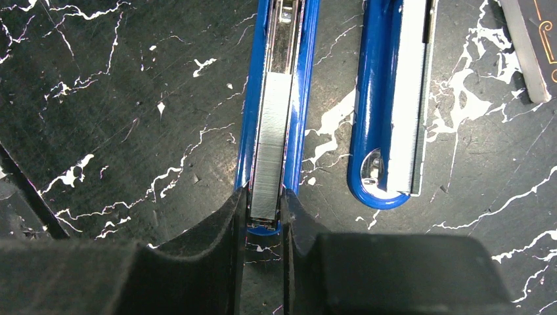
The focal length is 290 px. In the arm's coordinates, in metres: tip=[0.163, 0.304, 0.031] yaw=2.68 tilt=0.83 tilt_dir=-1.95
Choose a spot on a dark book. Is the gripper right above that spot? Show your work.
Dark book: at (531, 14)
Where the gripper would land: (263, 194)
Offset right in the image ≈ 0.133 m
Offset up in the image ≈ 0.091 m
Image right, in the arm's axes = (cos(yaw), sin(yaw)) = (cos(2.68), sin(2.68)) = (-0.895, 0.445)
Image up, in the arm's axes = (-sin(yaw), cos(yaw)) = (-0.445, -0.895)
Move = offset right · image right + offset up · image up = 0.133 · (-0.895, 0.445) + 0.091 · (-0.445, -0.895) = (-0.160, -0.022) m
Goal = tip + move = (0.163, 0.304) + (-0.160, -0.022) = (0.003, 0.282) m
Distance to move = √((-0.160)² + (-0.022)²) = 0.162 m
Lined up (within 0.02 m)? 0.162 ≥ 0.02, so no
